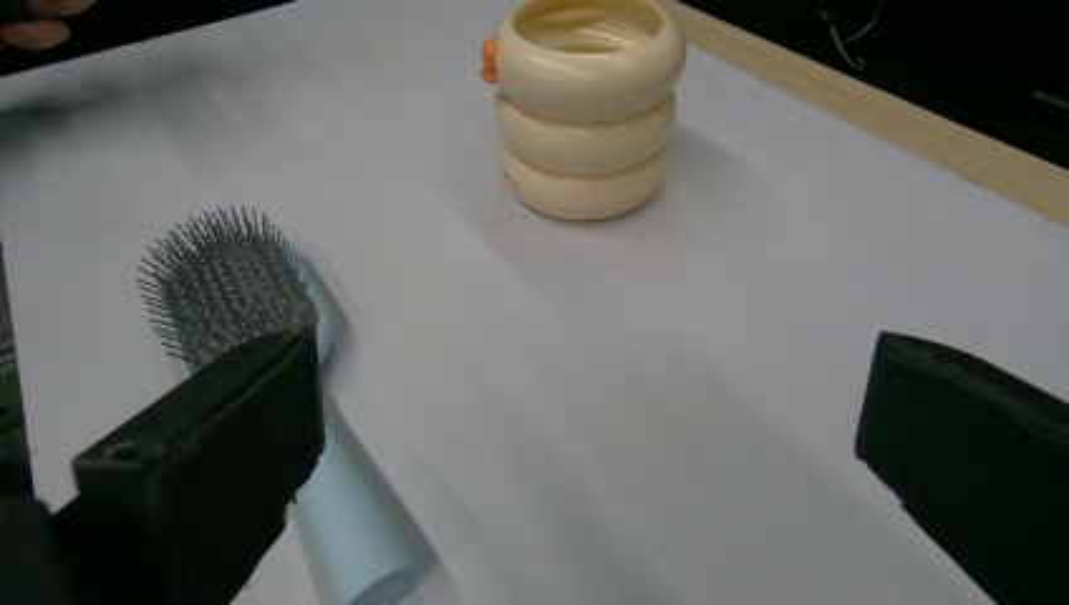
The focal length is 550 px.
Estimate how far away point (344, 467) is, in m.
0.22
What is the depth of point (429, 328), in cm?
28.2
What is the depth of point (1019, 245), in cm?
30.4
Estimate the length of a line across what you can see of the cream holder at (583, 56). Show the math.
Actual span ~ 9.6 cm
Opposite edges: (495, 109), (674, 109)
Span in pixels = 674 - 495 = 179 px
